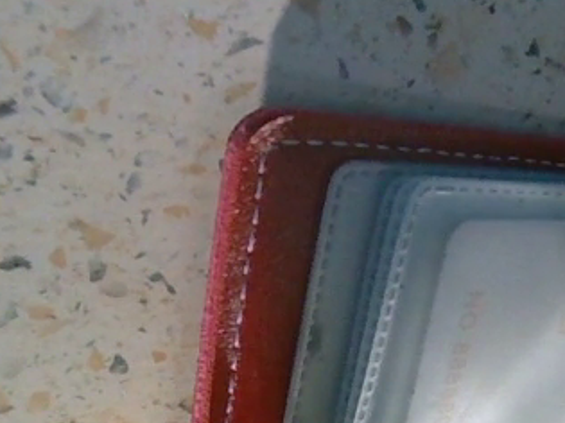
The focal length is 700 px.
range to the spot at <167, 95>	7 centimetres
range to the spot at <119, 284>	8 centimetres
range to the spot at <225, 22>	7 centimetres
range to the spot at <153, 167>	8 centimetres
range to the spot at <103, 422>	8 centimetres
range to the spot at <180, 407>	9 centimetres
